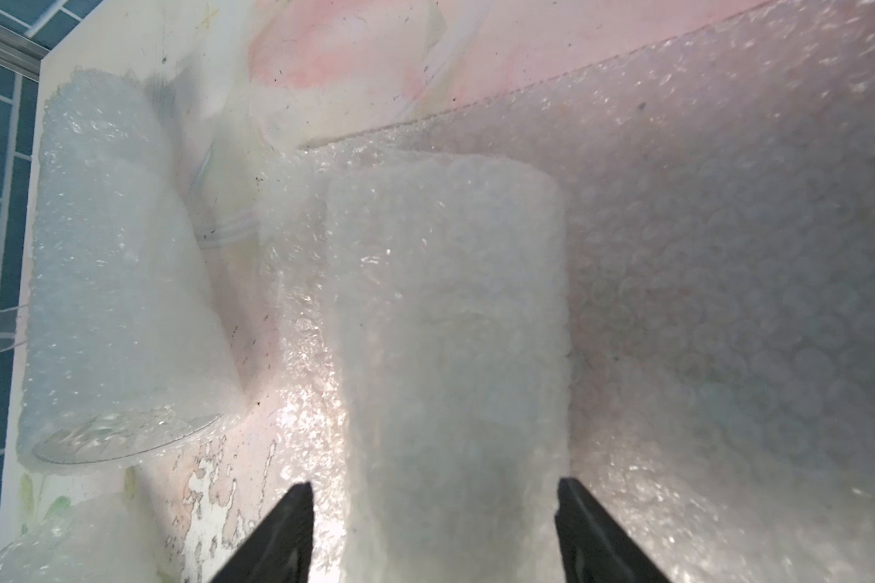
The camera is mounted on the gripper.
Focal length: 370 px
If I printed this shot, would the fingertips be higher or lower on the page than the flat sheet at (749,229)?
lower

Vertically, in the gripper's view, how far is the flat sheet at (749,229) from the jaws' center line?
up: 1.8 inches

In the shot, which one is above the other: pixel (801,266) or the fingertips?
pixel (801,266)

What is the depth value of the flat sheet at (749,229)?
roughly 5.2 inches

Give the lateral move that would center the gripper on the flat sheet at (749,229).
right: 4.5 inches

